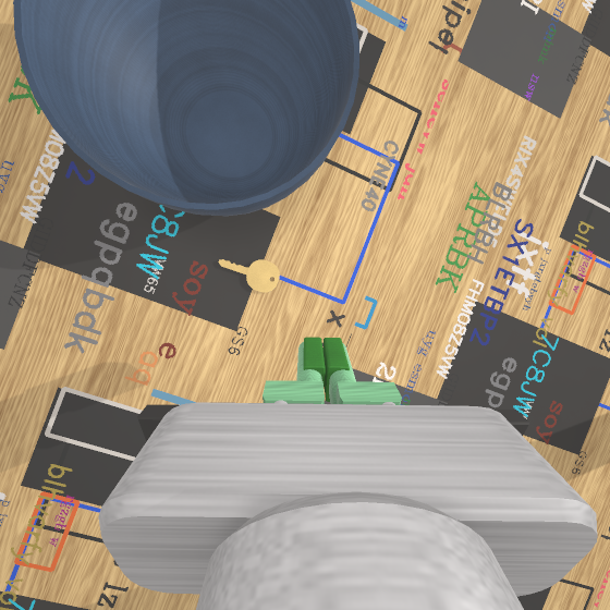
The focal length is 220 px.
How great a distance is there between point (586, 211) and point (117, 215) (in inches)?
16.16

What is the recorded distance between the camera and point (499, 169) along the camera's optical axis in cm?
20.0

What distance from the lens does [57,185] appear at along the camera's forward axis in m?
0.166

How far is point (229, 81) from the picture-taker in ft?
0.554

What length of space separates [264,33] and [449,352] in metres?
0.282

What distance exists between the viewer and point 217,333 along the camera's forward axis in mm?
182

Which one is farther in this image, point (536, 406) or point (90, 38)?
point (536, 406)

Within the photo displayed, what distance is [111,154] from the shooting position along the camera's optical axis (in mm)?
130

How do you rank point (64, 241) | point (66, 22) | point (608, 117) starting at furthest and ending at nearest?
point (608, 117), point (64, 241), point (66, 22)

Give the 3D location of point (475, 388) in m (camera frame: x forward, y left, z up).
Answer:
(0.208, -0.158, -0.077)

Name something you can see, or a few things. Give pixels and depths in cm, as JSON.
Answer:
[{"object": "bowl", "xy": [194, 92], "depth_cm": 16.7}, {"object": "key", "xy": [257, 273], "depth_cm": 18.0}]

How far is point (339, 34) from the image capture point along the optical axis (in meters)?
0.126

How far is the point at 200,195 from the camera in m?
0.160

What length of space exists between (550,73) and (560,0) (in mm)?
63

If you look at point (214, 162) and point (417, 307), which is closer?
point (214, 162)

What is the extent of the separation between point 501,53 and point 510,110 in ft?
0.157

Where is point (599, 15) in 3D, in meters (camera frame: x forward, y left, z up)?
(0.203, -0.267, 0.262)

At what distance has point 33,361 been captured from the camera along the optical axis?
6.68 inches
